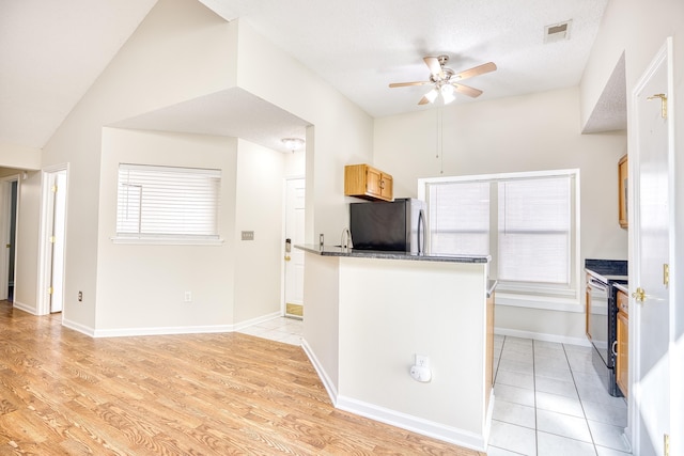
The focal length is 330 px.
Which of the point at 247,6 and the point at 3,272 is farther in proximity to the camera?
the point at 3,272

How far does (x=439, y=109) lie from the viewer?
4.50 metres

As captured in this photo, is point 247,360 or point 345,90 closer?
point 247,360

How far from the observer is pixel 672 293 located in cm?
138

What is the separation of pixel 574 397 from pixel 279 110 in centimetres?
343

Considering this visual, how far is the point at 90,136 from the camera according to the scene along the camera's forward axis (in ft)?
12.9

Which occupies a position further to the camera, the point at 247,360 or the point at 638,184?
the point at 247,360

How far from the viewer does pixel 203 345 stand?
11.6ft

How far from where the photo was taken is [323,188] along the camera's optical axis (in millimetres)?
3652

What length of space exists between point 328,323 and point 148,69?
3174 millimetres

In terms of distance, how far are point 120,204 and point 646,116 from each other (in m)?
4.69

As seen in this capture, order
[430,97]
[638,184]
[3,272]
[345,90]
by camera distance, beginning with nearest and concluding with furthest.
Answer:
[638,184] < [430,97] < [345,90] < [3,272]

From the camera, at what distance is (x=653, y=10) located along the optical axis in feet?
5.37

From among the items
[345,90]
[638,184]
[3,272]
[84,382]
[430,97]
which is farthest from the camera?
[3,272]

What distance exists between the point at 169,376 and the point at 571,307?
4.17 metres

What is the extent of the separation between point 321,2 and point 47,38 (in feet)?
10.2

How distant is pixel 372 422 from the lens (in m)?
2.11

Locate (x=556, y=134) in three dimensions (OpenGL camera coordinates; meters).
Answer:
(2.51, 1.10, -3.89)

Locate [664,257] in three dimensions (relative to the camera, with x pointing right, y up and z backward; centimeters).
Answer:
(143, -13, -147)

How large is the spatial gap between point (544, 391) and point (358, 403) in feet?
5.02

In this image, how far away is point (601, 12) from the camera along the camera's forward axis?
8.41 feet

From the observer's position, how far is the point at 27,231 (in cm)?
487

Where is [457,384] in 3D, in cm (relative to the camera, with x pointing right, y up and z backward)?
(67, -90, -191)
